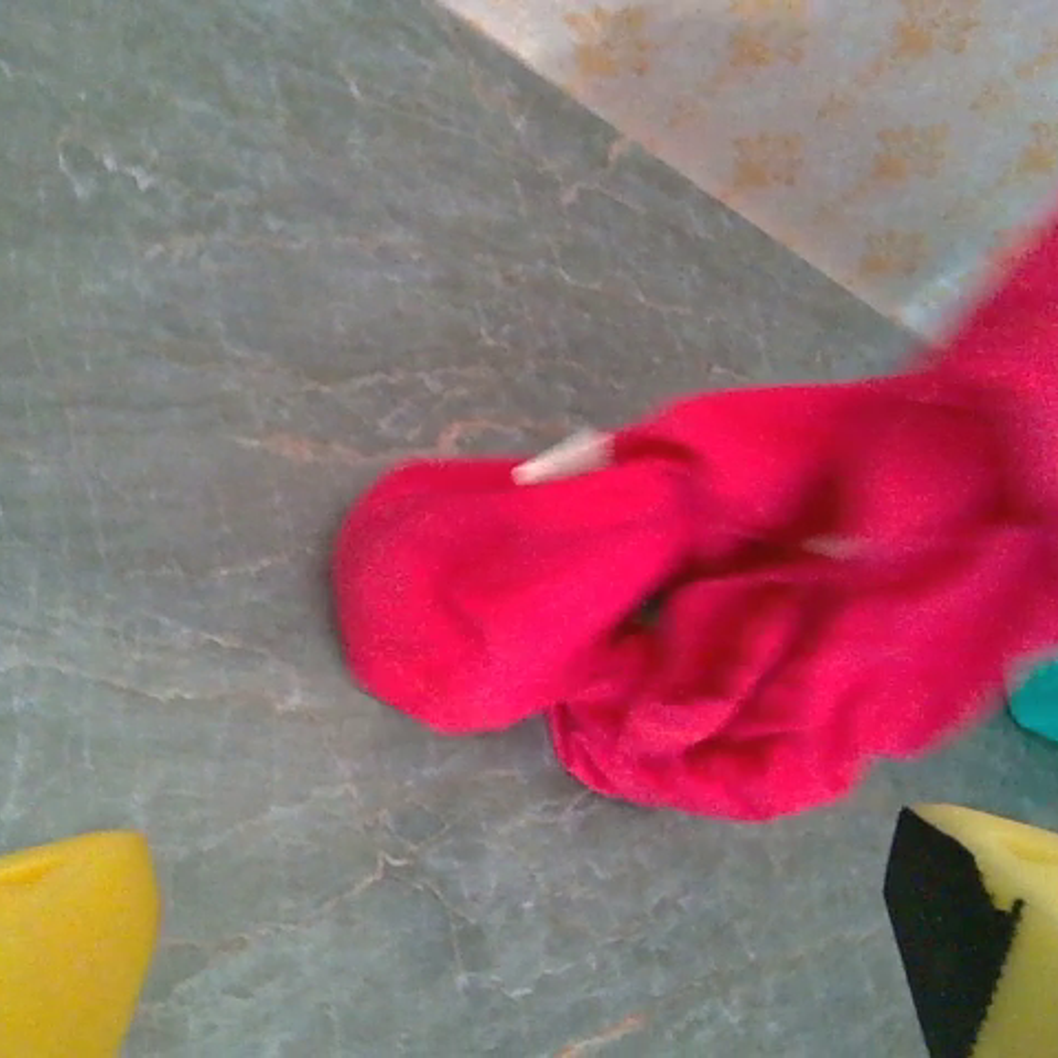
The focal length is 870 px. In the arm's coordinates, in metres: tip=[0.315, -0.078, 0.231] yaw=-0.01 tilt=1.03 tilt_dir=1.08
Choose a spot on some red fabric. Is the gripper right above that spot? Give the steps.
Red fabric: pixel (975, 483)
Where the gripper would land: (77, 889)
Gap right in the image ≈ 0.195 m
Gap up in the image ≈ 0.111 m
Image right, in the arm's axes = (cos(yaw), sin(yaw)) = (cos(-0.01), sin(-0.01)) = (1.000, -0.010)
Image up, in the arm's axes = (-sin(yaw), cos(yaw)) = (0.010, 1.000)
Move = gap right × image right + gap up × image up = 0.195 × (1.000, -0.010) + 0.111 × (0.010, 1.000) = (0.196, 0.109) m
Goal = tip + move = (0.315, -0.078) + (0.196, 0.109) = (0.511, 0.031) m
Length of the move = √(0.196² + 0.109²) = 0.224 m
Lined up (within 0.02 m)? 0.224 ≥ 0.02, so no
